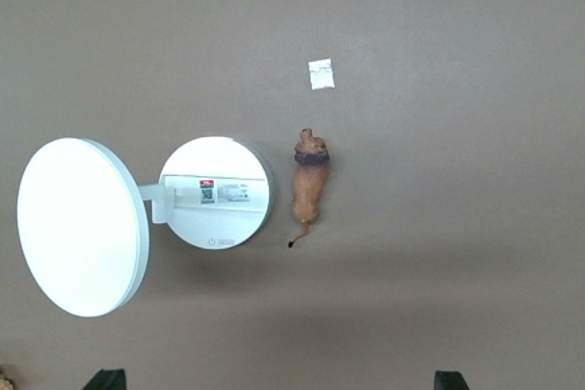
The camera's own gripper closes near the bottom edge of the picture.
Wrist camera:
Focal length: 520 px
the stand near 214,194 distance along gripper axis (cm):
38.4
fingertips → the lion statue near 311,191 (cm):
35.4
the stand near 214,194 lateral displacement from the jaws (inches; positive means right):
-3.8
